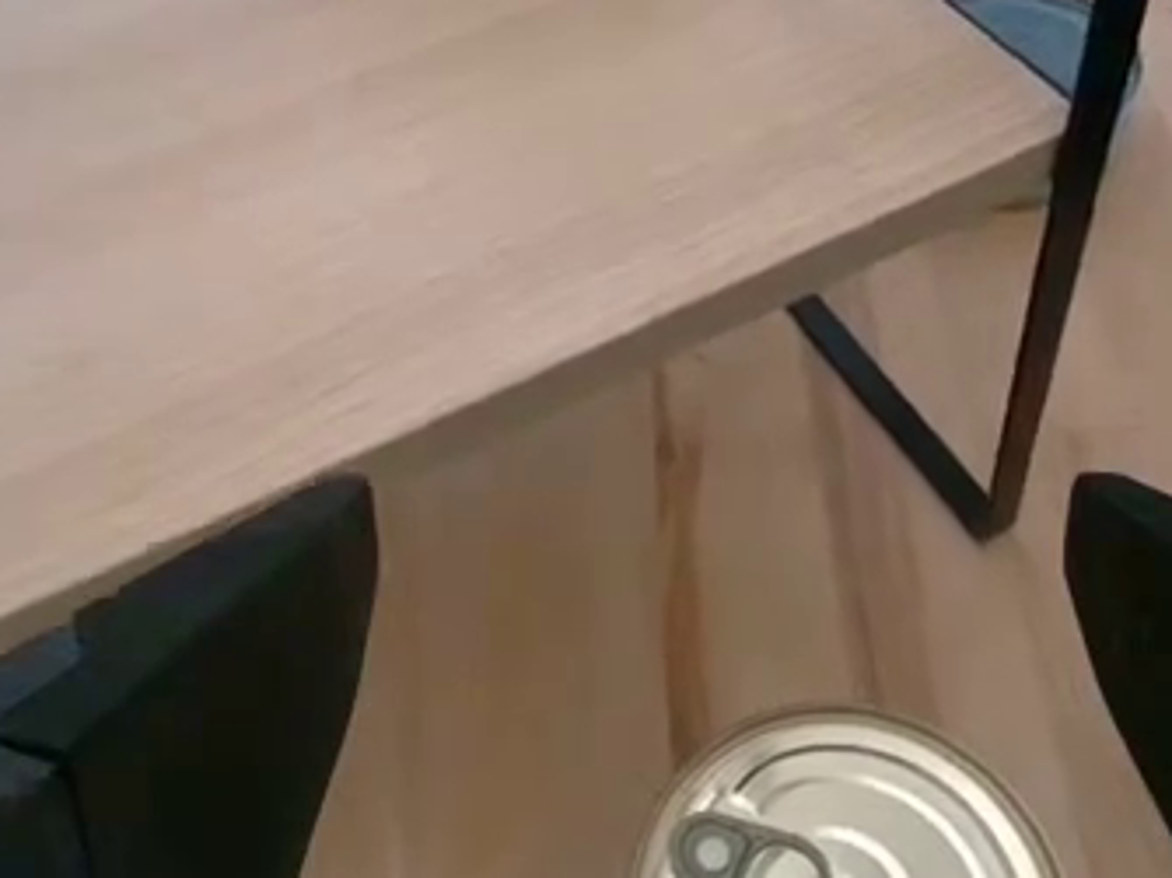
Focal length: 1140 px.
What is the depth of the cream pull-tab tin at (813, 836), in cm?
23.3
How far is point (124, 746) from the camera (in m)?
0.065
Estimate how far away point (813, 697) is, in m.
0.291
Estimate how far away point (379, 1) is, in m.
0.255
